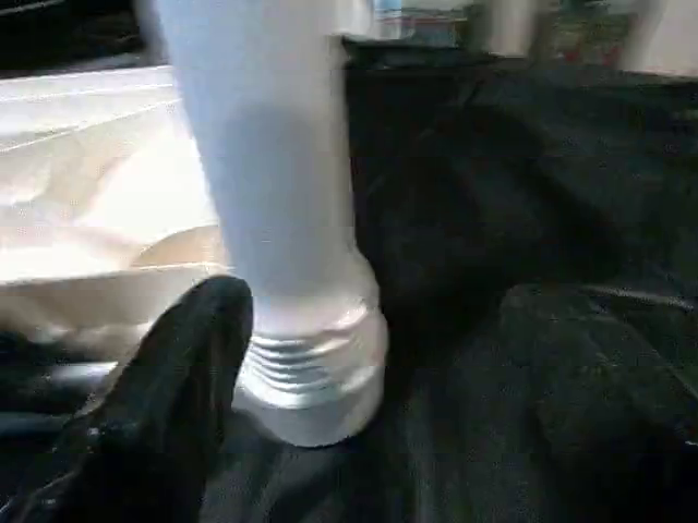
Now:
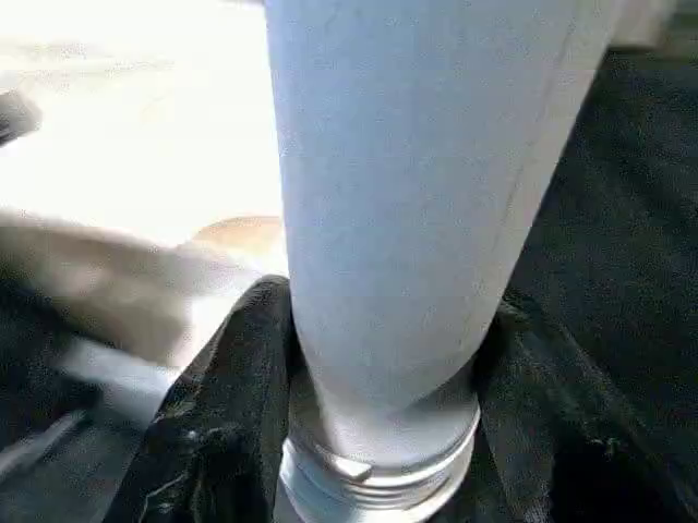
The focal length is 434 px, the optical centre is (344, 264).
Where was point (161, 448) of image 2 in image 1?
on the gripper
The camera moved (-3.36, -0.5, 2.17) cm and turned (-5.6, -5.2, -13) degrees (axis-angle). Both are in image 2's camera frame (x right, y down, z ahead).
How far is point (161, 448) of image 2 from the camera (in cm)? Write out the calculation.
Same point in image 1: it moves with the camera, so can't triangulate
Estimated depth ≈ 6.1 cm
